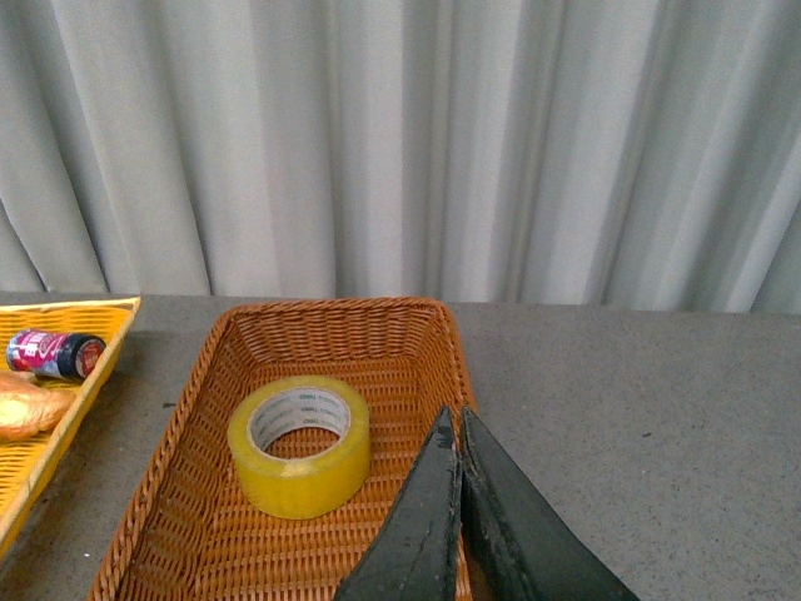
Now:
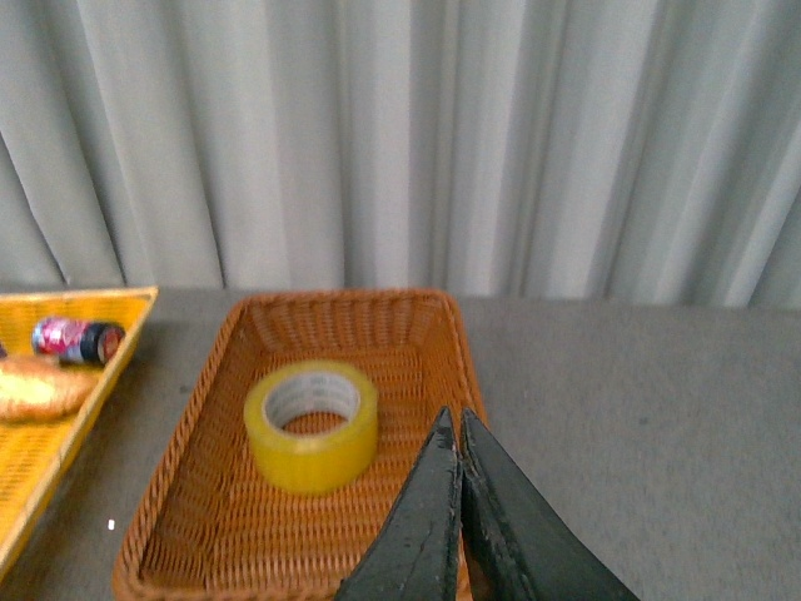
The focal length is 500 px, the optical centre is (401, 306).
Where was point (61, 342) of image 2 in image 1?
[37, 356]
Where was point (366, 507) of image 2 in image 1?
[357, 532]
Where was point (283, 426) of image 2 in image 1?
[270, 445]
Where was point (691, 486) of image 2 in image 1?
[698, 505]
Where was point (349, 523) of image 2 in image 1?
[340, 551]
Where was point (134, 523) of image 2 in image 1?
[106, 559]
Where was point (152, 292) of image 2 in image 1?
[134, 301]
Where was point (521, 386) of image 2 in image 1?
[519, 398]
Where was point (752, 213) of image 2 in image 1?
[755, 216]
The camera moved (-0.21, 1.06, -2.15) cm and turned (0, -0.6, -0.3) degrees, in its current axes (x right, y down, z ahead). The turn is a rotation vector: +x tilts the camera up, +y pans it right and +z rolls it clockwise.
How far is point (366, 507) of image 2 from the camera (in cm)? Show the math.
In image 1: (357, 532)
Lens distortion: small
Corrected for the turn = (357, 532) rotated by (0, 0.6, 0.3) degrees = (361, 532)
Disparity in y = 532 - 507 = 25 px
Pixels from centre = 532 - 306 = 226 px
Depth = (focal length * move down - pixels from centre * move ahead) / disparity = (500 * 1.06 - 226 * (-2.15)) / 25 = (530 - (-485.9)) / 25 = 1015.9 / 25 = 40.6 cm
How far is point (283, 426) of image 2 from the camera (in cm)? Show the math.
In image 1: (270, 445)
Lens distortion: small
Corrected for the turn = (270, 445) rotated by (0, 0.6, 0.3) degrees = (275, 444)
Disparity in y = 444 - 426 = 18 px
Pixels from centre = 444 - 306 = 138 px
Depth = (focal length * move down - pixels from centre * move ahead) / disparity = (500 * 1.06 - 138 * (-2.15)) / 18 = (530 - (-296.7)) / 18 = 826.7 / 18 = 45.9 cm
